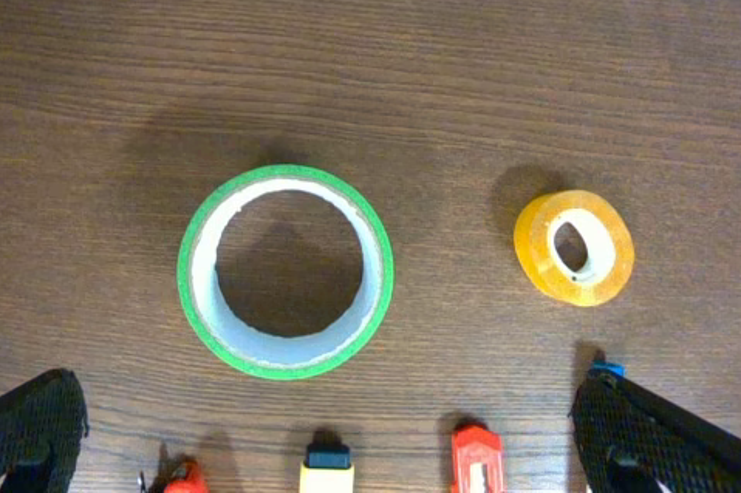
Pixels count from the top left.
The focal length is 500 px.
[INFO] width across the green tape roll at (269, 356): 9 centimetres.
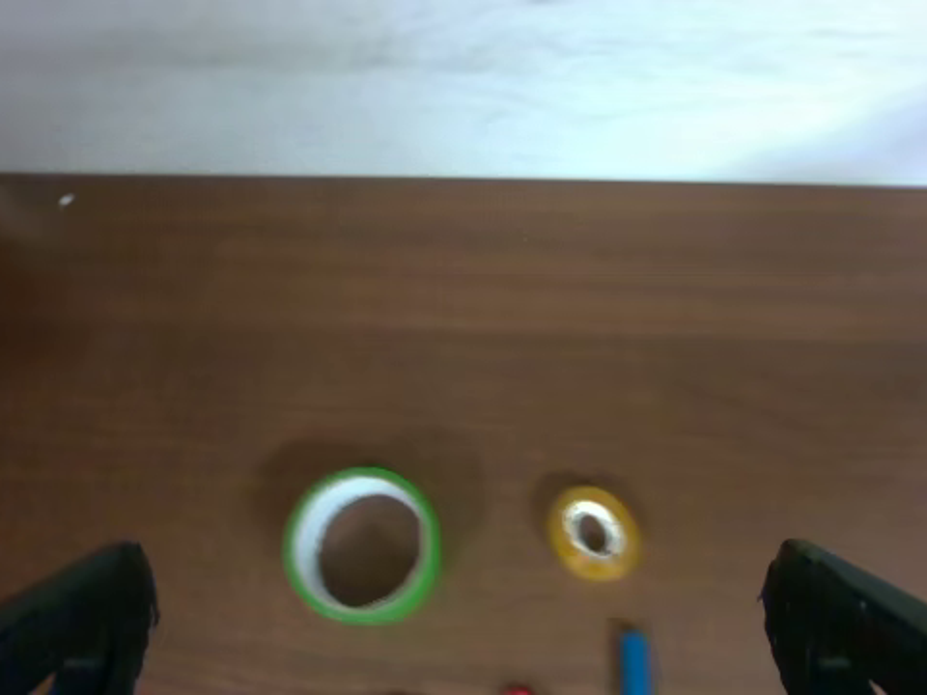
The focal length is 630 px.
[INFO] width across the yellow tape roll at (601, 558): 6 centimetres.
